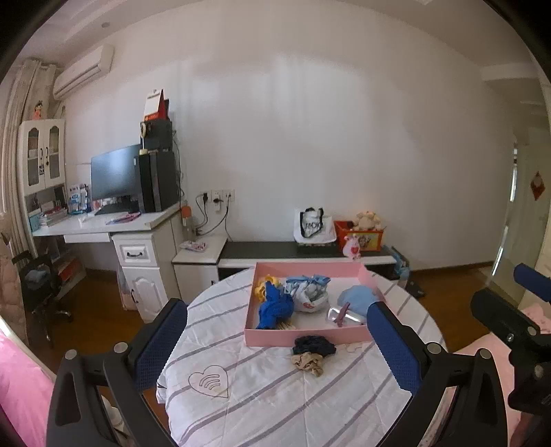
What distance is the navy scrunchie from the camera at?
0.361 metres
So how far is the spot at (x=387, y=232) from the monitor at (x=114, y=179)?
2.359 metres
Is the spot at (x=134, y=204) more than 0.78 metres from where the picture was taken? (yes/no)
yes
